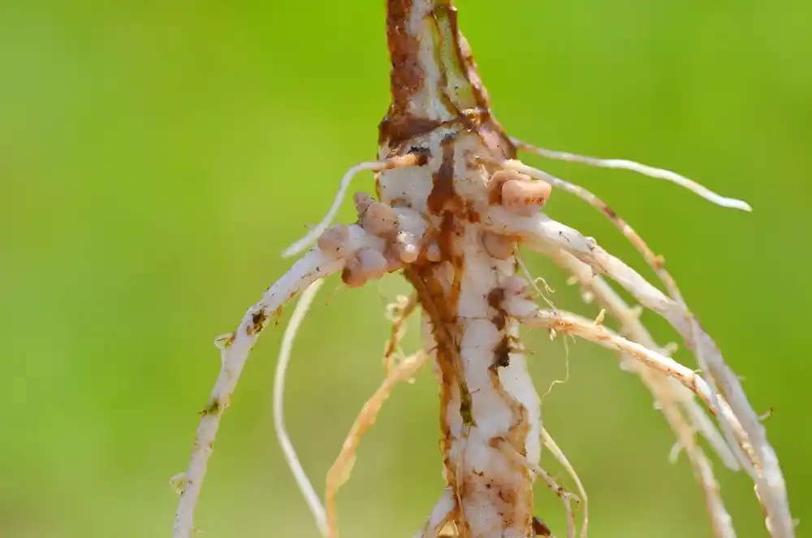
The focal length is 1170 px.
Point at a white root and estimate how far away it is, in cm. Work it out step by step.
Position in the image: (636, 169)
Opposite edges: (511, 140), (749, 205)
Apparent size = √((749 − 511)² + (205 − 140)²) = 247 px
Actual size ≈ 2.3 cm
Distance = focal length × actual size ÷ apparent size = 1170 × 2.3 ÷ 247 = 10.9 cm
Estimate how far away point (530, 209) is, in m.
0.11
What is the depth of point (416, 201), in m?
0.11
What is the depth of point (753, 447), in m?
0.10
